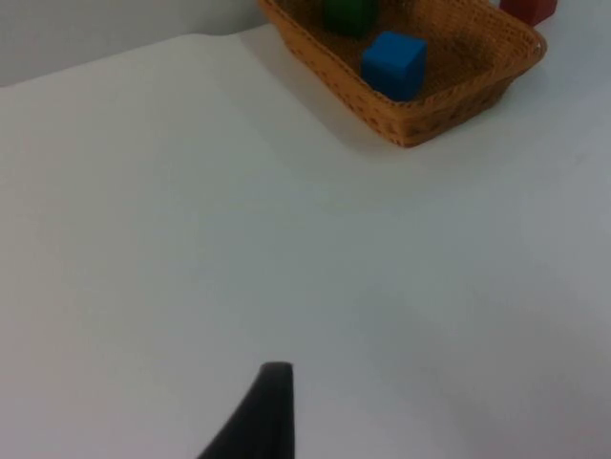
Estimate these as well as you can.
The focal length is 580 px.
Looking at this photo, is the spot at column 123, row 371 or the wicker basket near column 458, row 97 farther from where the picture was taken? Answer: The wicker basket near column 458, row 97.
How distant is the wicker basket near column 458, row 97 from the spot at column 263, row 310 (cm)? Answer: 26.1 centimeters.
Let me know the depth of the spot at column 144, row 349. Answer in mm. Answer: 449 millimeters.
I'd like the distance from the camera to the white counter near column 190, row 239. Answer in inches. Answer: 20.4 inches.
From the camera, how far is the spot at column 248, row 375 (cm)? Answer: 43.2 centimeters.
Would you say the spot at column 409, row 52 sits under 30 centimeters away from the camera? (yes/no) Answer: No.
